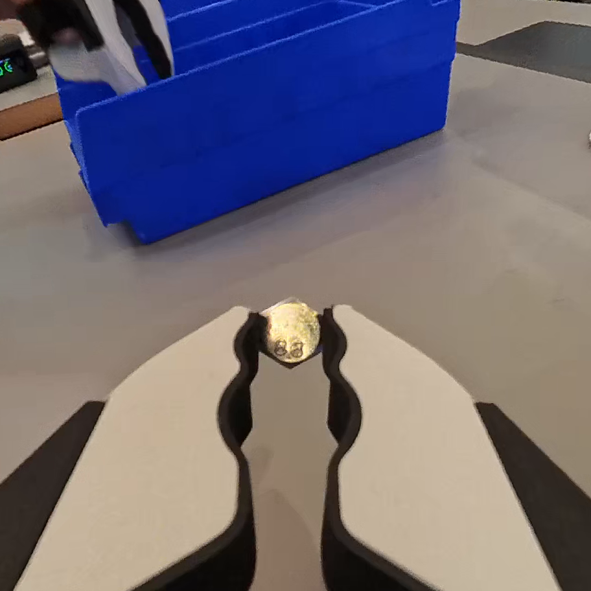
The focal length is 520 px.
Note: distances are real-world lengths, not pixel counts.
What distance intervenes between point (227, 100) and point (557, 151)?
23.2 centimetres

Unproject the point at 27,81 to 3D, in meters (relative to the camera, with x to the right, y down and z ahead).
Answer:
(-0.403, -0.313, 0.824)

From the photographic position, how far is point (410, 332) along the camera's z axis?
26.2 cm

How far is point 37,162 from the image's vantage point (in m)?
0.598

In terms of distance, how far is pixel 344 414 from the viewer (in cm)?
9.7

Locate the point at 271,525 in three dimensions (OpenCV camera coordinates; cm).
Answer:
(-0.9, 8.9, 19.0)

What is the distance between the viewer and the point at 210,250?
0.368 metres

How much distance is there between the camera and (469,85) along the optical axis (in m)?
0.520

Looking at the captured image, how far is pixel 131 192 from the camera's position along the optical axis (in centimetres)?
36.1

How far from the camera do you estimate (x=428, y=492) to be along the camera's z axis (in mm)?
74

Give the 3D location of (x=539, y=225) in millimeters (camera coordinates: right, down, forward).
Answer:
(144, -39, 315)

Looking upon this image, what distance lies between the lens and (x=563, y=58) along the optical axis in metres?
0.526

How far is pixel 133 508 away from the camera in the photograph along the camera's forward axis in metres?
0.071
